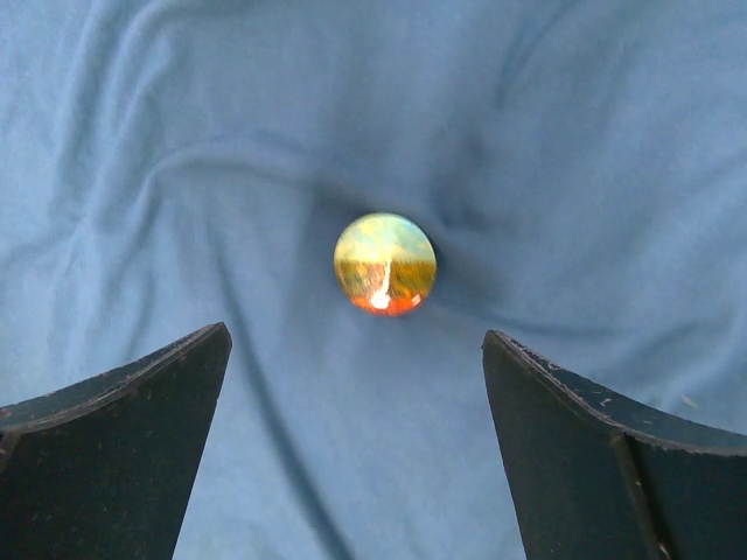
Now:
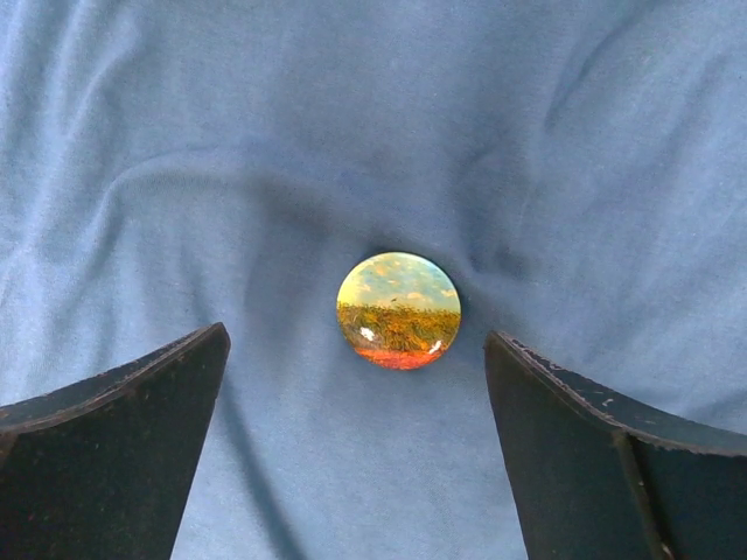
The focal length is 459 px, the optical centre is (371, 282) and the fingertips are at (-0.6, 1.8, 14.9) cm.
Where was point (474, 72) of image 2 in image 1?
[435, 66]
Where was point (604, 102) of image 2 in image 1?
[542, 83]
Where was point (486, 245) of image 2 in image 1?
[453, 205]
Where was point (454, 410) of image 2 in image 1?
[439, 352]
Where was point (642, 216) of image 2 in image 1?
[583, 175]
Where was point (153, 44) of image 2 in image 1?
[183, 60]
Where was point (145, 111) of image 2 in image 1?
[178, 112]
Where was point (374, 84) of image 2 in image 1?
[356, 81]
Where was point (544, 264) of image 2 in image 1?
[503, 220]
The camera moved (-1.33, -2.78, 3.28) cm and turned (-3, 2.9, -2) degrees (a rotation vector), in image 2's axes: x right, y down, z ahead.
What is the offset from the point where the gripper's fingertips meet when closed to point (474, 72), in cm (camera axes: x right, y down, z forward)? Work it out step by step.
Match in image 1: (435, 66)
Lens distortion: small
With the camera's turn undone = (435, 66) rotated by (3, -2.9, 2) degrees = (421, 39)
Parallax in x = 421 − 474 = -53 px
Pixels from centre = 421 − 371 = 50 px
Depth = (focal length × move right − pixels from centre × move ahead) ÷ parallax = (459 × (-1.33) − 50 × 3.28) ÷ (-53) = (-610.47 − 164) ÷ (-53) = -774.47 ÷ (-53) = 14.6 cm
Right of the camera = (x − centre x) × depth ÷ focal length = (474 − 371) × 14.6 ÷ 459 = 3.3 cm
Down from the camera = (y − centre y) × depth ÷ focal length = (72 − 282) × 14.6 ÷ 459 = -6.7 cm
From the fingertips = (right, down, depth) − fingertips = (3.3, -6.7, 14.6) − (-0.6, 1.8, 14.9) = (3.9, -8.5, -0.3) cm
Between the fingers? no
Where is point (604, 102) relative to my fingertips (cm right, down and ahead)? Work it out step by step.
Match in image 1: (542, 83)
Lens distortion: small
With the camera's turn undone = (542, 83) rotated by (3, -2.9, 2) degrees = (527, 63)
Parallax in x = 527 − 604 = -77 px
Pixels from centre = 527 − 371 = 156 px
Depth = (focal length × move right − pixels from centre × move ahead) ÷ parallax = (459 × (-1.33) − 156 × 3.28) ÷ (-77) = (-610.47 − 511.68) ÷ (-77) = -1122.15 ÷ (-77) = 14.6 cm
Right of the camera = (x − centre x) × depth ÷ focal length = (604 − 371) × 14.6 ÷ 459 = 7.4 cm
Down from the camera = (y − centre y) × depth ÷ focal length = (102 − 282) × 14.6 ÷ 459 = -5.7 cm
From the fingertips = (right, down, depth) − fingertips = (7.4, -5.7, 14.6) − (-0.6, 1.8, 14.9) = (8.0, -7.5, -0.3) cm
Between the fingers? no
